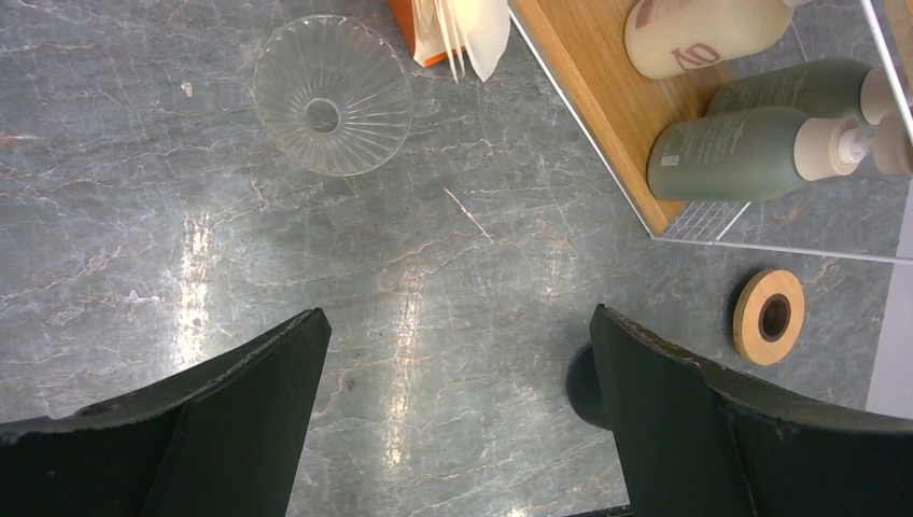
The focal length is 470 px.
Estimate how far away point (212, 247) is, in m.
0.337
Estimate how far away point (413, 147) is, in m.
0.388
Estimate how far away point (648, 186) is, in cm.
47.6
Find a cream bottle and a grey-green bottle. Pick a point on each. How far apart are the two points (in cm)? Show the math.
Cream bottle: pixel (686, 35), depth ≈ 38.2 cm
Grey-green bottle: pixel (838, 88), depth ≈ 38.2 cm
Offset in the image plane ≈ 13.4 cm
Depth offset = 38.2 − 38.2 = 0.0 cm
Distance = √(offset in the image plane² + depth offset²) = √(13.4² + 0.0²) = 13.4 cm
